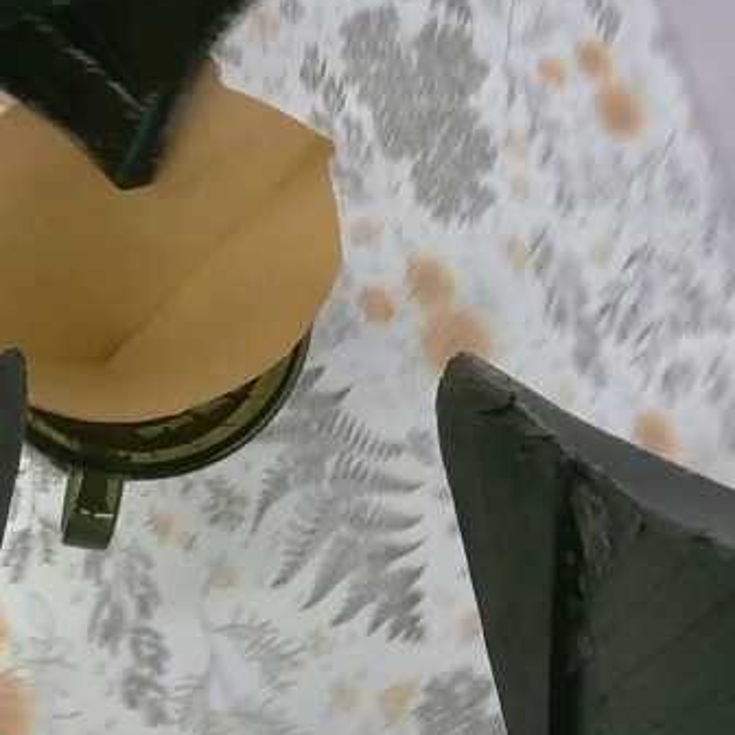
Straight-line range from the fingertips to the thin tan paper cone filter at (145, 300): 12.6 centimeters.
